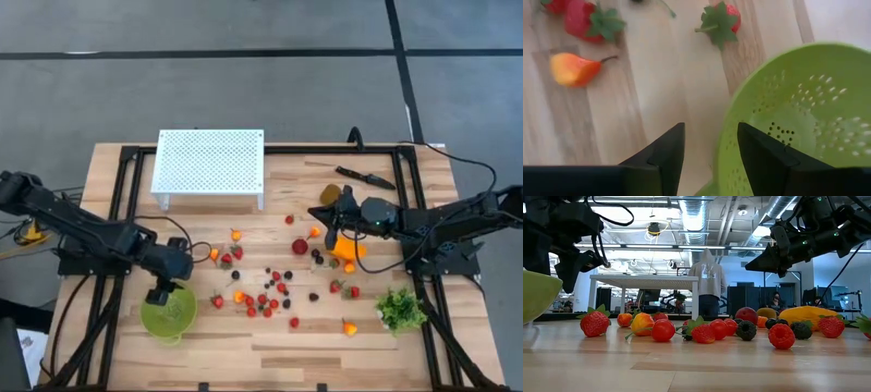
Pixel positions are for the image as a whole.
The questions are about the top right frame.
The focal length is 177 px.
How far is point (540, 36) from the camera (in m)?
0.156
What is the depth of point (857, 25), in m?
0.192
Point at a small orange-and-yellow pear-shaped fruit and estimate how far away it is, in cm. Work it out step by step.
Position in the image: (572, 69)
Edges: (581, 86), (583, 58)
Span in the image = √((583 - 581)² + (86 - 58)²) = 28 px
True span ≈ 2.3 cm
Distance = focal length · true span / span in the image = 177 · 2.3 / 28 = 14.5 cm
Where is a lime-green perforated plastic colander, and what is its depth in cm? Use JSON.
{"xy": [794, 109], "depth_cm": 16.4}
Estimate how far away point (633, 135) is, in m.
0.160
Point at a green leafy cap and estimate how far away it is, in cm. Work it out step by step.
Position in the image: (721, 19)
Edges: (703, 12), (735, 35)
Span in the image = √((735 - 703)² + (35 - 12)²) = 39 px
True span ≈ 3.4 cm
Distance = focal length · true span / span in the image = 177 · 3.4 / 39 = 15.4 cm
